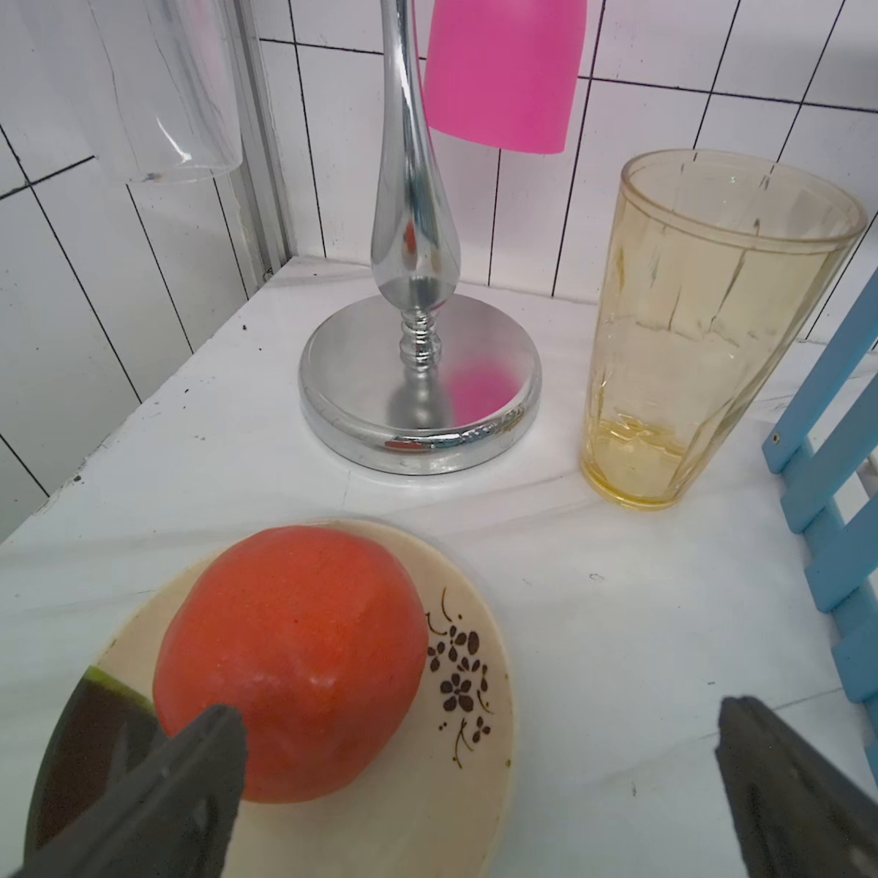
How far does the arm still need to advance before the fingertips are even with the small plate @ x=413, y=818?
2.6 centimeters along the approach axis.

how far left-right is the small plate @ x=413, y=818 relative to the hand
Roughly 1.5 centimeters left for the small plate @ x=413, y=818.

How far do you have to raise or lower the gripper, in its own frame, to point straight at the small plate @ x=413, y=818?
A correction of 8.3 centimeters down.

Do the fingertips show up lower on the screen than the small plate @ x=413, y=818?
No.

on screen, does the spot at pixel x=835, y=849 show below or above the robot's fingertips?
In the photo, the spot at pixel x=835, y=849 is below the robot's fingertips.

